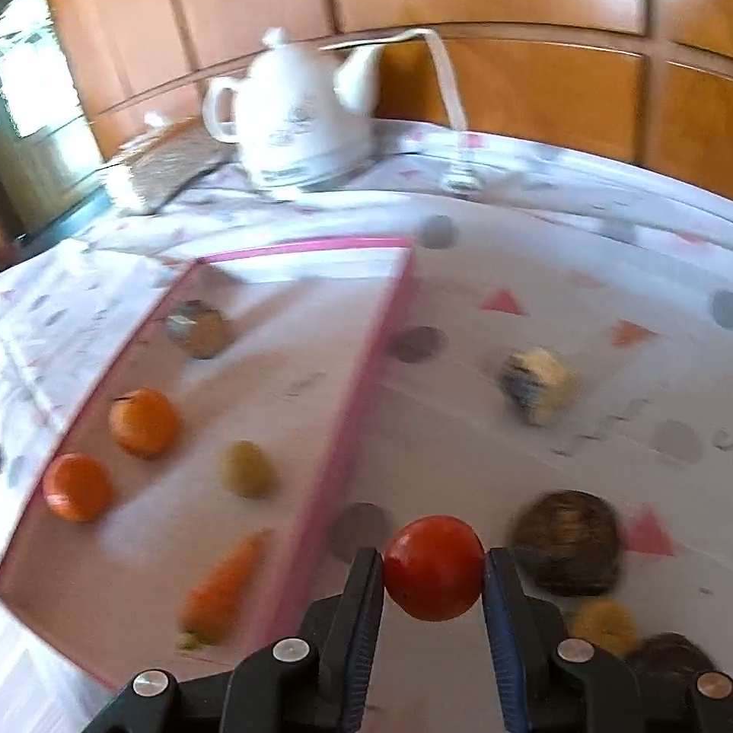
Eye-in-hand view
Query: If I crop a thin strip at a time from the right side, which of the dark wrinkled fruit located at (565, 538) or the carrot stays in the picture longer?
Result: The carrot.
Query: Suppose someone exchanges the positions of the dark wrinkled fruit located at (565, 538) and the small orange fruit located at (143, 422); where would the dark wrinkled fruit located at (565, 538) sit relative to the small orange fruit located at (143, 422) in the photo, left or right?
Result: Left.
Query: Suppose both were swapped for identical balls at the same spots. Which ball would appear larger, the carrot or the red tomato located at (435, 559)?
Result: The red tomato.
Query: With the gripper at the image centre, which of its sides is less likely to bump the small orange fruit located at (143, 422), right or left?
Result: Right.
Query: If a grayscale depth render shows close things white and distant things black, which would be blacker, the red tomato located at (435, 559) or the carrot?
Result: The carrot.
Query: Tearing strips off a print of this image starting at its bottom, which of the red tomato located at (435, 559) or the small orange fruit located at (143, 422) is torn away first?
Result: The red tomato.
